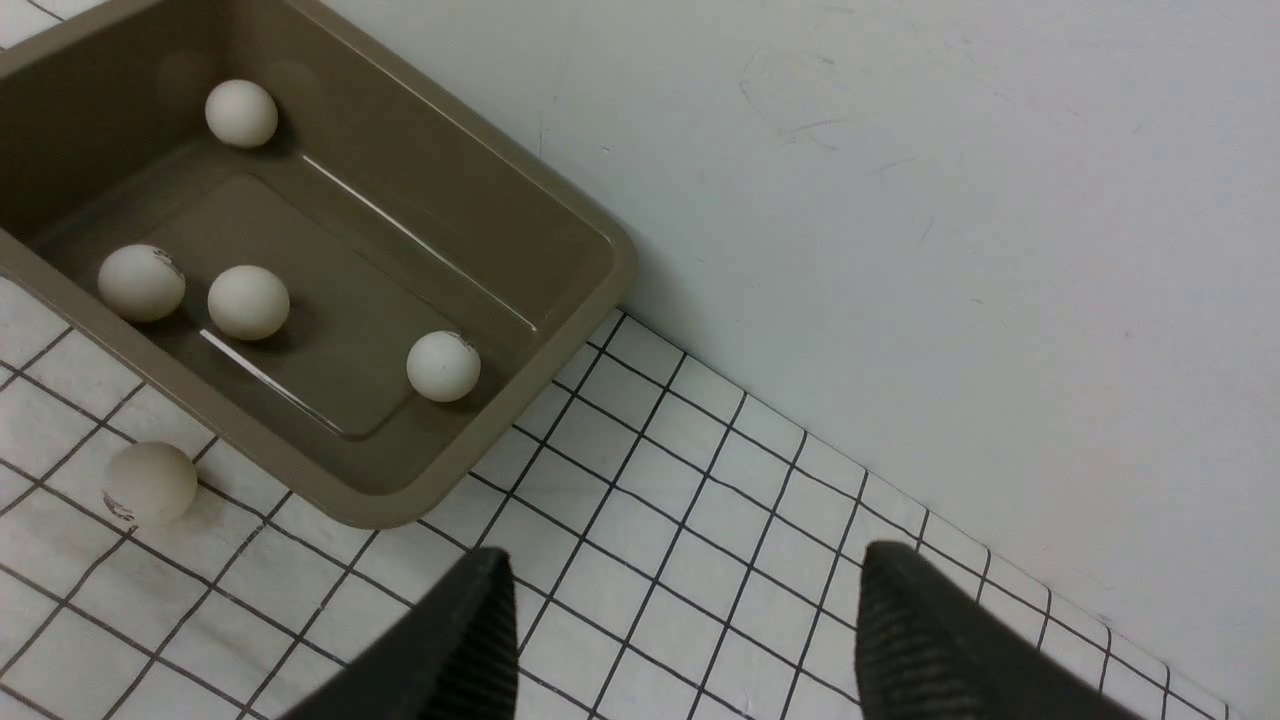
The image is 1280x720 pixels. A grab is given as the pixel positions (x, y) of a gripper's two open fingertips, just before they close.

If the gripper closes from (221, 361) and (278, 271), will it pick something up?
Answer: Yes

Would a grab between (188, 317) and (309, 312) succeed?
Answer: Yes

